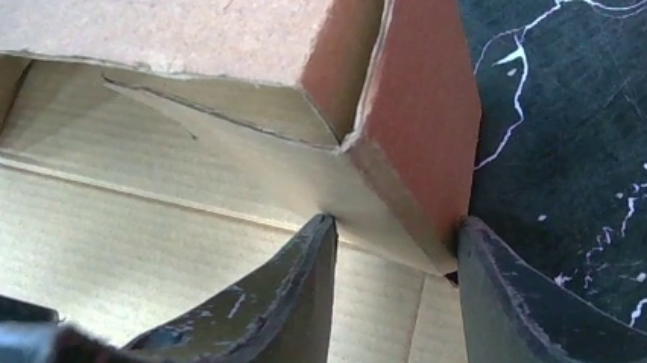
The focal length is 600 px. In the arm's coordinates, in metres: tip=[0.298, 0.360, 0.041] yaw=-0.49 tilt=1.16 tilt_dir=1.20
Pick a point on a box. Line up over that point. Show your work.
Box: at (198, 52)
Spot straight below the gripper: (398, 234)
Gap right in the picture ≈ -0.009 m
Gap up in the picture ≈ 0.017 m
Picture right, in the arm's axes = (cos(yaw), sin(yaw)) = (cos(-0.49), sin(-0.49)) = (0.882, -0.471)
Picture up, in the arm's axes = (-sin(yaw), cos(yaw)) = (0.471, 0.882)
Move = gap right × picture right + gap up × picture up = -0.009 × (0.882, -0.471) + 0.017 × (0.471, 0.882) = (0.000, 0.019) m
New position = tip + move = (0.298, 0.360) + (0.000, 0.019) = (0.298, 0.379) m
Length of the move = √(0.000² + 0.019²) = 0.019 m
Lined up already (within 0.02 m)? 0.019 < 0.02, so yes
